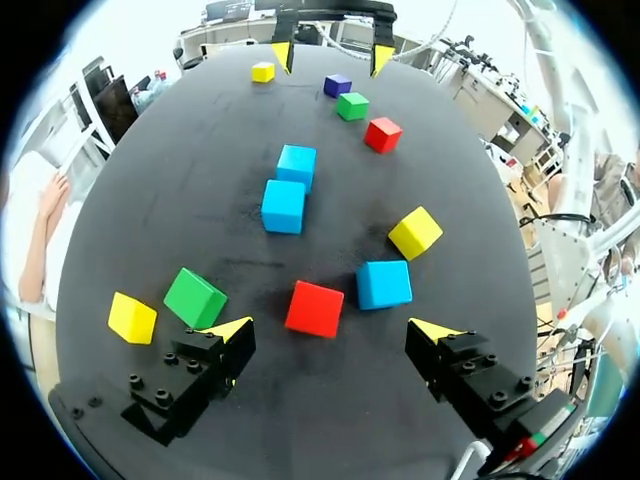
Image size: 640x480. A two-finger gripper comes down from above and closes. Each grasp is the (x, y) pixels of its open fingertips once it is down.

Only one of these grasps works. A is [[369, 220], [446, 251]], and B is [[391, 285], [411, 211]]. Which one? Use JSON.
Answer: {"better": "A", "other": "blocked"}

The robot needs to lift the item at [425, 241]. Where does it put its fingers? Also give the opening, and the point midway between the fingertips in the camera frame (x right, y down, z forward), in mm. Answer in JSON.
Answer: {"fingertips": [[388, 209], [433, 268]], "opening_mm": 69, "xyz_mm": [74, -6, 182]}

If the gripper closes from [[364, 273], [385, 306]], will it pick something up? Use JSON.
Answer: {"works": false, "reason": "too_narrow"}

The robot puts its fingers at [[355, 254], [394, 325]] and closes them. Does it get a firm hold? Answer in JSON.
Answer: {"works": true}

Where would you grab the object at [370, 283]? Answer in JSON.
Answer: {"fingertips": [[372, 259], [389, 319]]}

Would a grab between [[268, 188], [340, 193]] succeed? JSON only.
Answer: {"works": false, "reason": "slips"}

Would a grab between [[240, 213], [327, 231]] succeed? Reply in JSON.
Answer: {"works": true}

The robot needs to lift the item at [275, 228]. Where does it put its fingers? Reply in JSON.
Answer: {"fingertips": [[254, 210], [316, 215]]}

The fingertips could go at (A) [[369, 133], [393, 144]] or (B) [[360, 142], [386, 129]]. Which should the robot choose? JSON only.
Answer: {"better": "B", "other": "too_narrow"}

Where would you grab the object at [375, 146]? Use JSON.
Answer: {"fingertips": [[361, 129], [401, 149]]}

